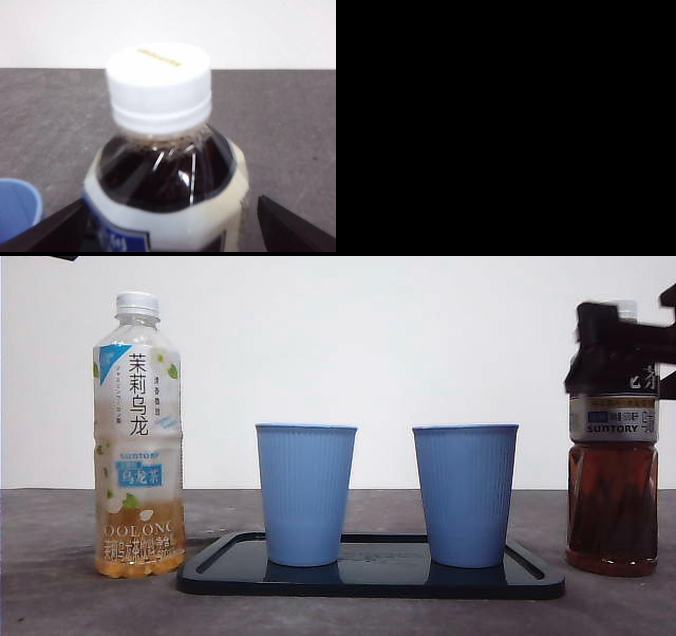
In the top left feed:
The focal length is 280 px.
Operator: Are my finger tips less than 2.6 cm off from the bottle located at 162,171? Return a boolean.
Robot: false
